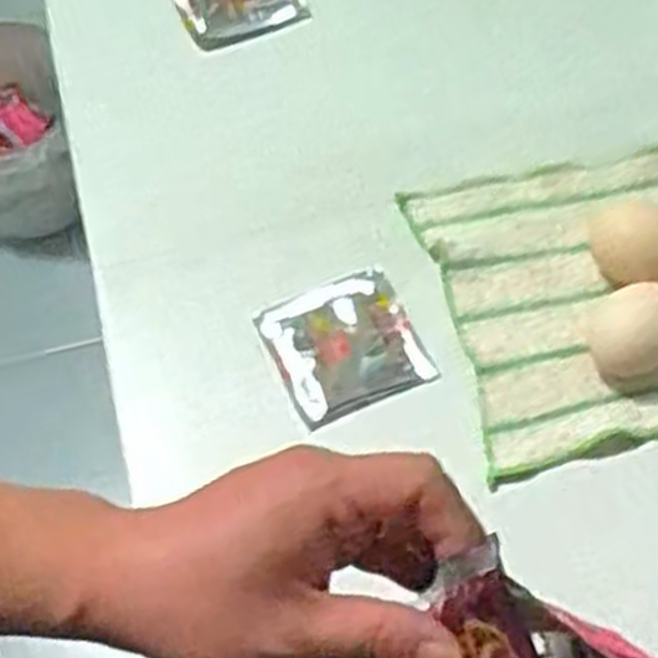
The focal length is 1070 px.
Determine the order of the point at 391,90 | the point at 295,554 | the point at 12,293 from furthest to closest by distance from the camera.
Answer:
the point at 12,293 > the point at 391,90 > the point at 295,554

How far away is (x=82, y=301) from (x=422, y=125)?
3.443 ft

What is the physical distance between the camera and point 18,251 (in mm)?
1533

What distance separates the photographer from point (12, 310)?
1586 millimetres

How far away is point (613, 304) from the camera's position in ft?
1.910

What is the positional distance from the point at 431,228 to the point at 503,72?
0.112 meters

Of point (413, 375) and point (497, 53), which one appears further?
point (497, 53)

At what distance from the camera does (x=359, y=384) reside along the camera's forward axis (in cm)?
56.5

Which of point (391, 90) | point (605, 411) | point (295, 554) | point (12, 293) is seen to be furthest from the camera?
point (12, 293)

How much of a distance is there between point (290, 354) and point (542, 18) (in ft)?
0.932

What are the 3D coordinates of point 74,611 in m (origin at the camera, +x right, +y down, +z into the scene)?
(-0.085, 0.094, 0.354)

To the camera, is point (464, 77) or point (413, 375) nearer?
point (413, 375)

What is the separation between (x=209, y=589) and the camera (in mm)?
348

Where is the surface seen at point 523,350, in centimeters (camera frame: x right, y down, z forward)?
(10.5, 1.1, 58.1)

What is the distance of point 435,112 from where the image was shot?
63.9cm

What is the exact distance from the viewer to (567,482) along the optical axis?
55.1cm

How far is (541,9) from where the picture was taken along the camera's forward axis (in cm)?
68.0

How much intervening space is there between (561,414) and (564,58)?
0.234 metres

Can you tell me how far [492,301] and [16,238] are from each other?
3.517ft

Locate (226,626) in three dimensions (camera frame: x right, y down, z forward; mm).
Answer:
(-33, 97, 348)

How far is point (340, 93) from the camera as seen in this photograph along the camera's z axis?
25.83 inches

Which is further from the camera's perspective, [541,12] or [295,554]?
[541,12]

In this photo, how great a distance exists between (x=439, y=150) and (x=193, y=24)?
0.618 ft
